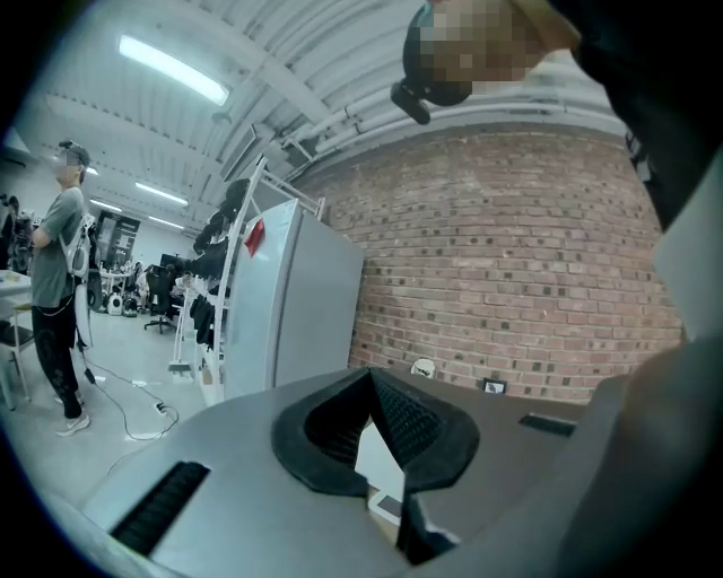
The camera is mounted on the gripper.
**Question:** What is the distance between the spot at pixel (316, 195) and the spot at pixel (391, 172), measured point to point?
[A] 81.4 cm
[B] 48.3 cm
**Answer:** [A]

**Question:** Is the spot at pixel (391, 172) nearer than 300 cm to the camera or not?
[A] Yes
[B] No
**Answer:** [A]

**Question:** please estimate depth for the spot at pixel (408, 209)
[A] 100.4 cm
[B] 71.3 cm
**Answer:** [A]

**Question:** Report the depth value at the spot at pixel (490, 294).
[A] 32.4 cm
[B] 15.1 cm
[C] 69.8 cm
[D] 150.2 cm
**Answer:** [C]

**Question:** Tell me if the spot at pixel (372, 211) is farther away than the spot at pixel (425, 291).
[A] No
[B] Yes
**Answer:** [B]

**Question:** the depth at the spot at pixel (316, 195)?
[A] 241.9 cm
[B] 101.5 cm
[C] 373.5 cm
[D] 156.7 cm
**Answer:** [D]

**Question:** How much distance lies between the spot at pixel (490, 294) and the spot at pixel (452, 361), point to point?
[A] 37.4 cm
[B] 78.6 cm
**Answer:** [A]

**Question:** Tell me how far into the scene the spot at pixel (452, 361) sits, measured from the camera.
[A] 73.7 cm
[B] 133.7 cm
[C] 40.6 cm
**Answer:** [A]

